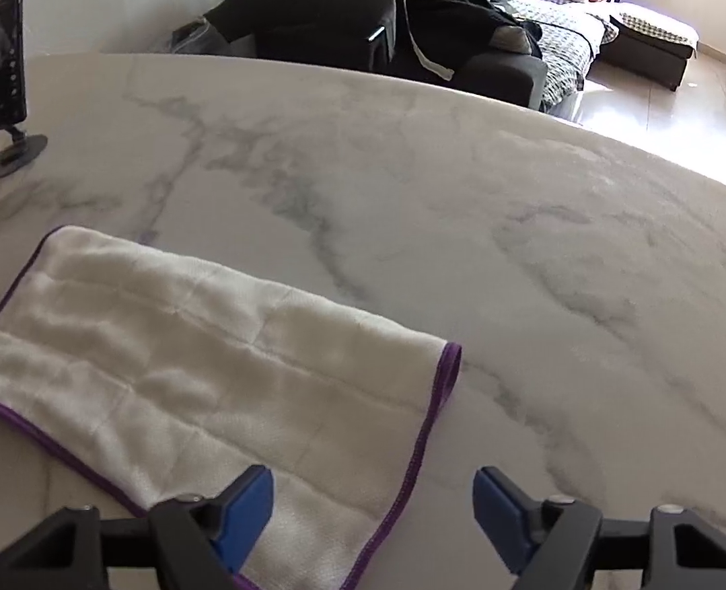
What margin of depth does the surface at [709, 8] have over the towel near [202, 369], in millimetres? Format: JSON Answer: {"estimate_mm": 2741}
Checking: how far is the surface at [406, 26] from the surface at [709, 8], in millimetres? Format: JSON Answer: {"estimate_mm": 3853}
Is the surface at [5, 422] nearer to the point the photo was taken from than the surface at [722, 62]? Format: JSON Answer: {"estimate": true}
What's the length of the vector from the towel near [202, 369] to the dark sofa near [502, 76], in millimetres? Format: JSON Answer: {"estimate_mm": 1082}
